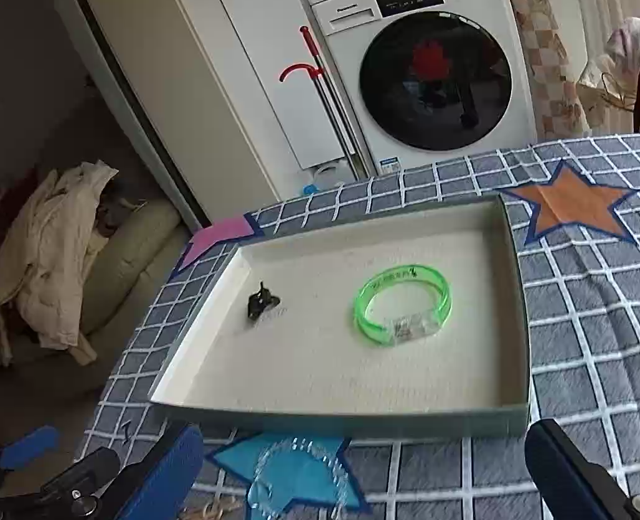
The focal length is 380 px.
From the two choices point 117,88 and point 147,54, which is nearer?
point 147,54

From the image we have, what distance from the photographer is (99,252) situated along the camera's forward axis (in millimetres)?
1066

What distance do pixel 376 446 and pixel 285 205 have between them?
15.24 inches

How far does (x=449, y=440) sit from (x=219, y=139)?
104.2cm

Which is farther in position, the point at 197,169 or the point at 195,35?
the point at 197,169

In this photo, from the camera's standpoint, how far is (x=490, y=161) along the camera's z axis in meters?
0.42

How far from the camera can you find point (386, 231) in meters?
0.36

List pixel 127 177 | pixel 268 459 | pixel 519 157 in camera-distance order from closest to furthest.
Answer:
pixel 268 459 → pixel 519 157 → pixel 127 177

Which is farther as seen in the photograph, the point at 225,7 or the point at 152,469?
the point at 225,7

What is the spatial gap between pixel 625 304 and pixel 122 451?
1.472ft

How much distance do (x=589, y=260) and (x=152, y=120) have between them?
1148 millimetres

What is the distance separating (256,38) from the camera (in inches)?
44.56

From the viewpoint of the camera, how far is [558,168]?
36.3cm

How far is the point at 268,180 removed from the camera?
1.13 m

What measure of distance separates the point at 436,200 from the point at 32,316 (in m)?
1.20

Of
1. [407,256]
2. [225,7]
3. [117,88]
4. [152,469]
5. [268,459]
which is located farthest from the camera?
[225,7]

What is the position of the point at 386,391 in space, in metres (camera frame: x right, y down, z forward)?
(0.044, 0.087, 0.240)

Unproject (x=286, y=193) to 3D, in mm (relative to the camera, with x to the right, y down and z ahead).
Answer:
(-111, -217, 1244)

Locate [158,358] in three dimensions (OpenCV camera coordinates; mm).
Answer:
(-184, 104, 394)

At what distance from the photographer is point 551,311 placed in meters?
0.23

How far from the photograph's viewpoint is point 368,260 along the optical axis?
1.184ft

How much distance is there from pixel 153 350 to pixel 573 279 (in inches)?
17.03

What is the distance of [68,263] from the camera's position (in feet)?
3.27
